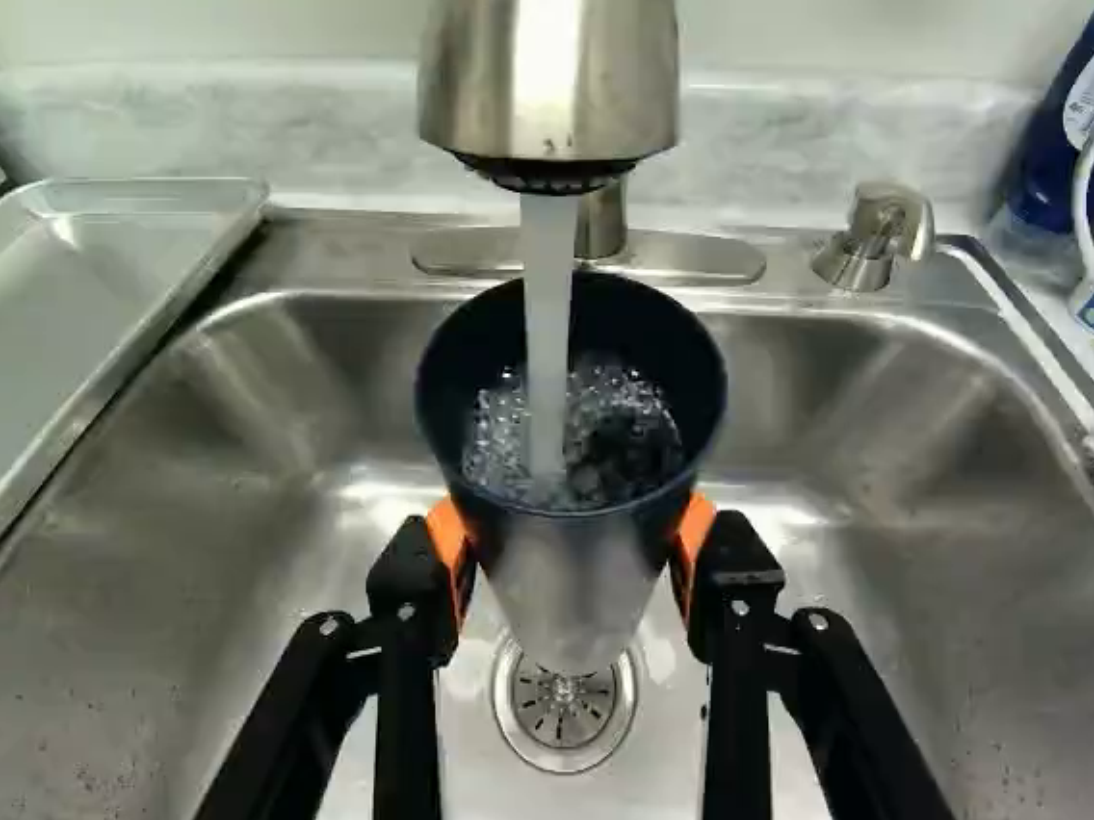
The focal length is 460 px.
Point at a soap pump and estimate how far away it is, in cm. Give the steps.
Position in the image: (875, 235)
Endpoints: (850, 290), (911, 190)
Span in the image = sqrt((911 - 850)**2 + (290 - 190)**2) = 117 px
True span ~ 7.0 cm
Distance = focal length * true span / span in the image = 460 * 7.0 / 117 = 27.5 cm
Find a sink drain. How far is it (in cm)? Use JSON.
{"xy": [563, 705], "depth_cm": 35.3}
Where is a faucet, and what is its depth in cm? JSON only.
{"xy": [551, 68], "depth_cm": 7.5}
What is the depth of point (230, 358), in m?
0.320
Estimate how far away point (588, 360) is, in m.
0.138
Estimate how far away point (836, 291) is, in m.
0.324
